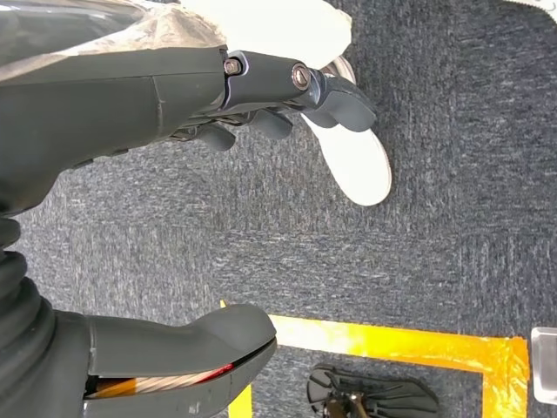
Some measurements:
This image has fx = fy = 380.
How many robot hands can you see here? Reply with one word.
One

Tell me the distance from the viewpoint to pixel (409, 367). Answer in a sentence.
Measured from the camera, pixel (409, 367) is 0.657 meters away.

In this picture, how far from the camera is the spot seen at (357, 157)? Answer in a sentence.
The distance from the camera to the spot seen at (357, 157) comes out to 0.632 meters.

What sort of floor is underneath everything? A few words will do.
Grey carpet with yellow tape

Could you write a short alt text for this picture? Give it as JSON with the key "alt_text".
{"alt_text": "A dark robot hand reaching over a white object with a rounded end"}

